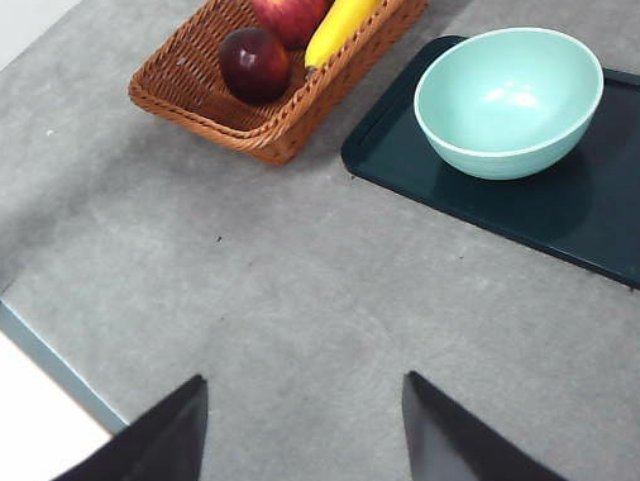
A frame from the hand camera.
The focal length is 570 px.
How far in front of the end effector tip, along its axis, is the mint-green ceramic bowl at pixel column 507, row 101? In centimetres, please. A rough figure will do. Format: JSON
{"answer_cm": 35}
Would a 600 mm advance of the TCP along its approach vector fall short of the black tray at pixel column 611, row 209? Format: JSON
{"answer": false}
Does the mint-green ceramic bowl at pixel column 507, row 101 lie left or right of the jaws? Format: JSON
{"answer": "right"}
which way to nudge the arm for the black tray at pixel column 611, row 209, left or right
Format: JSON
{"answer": "right"}
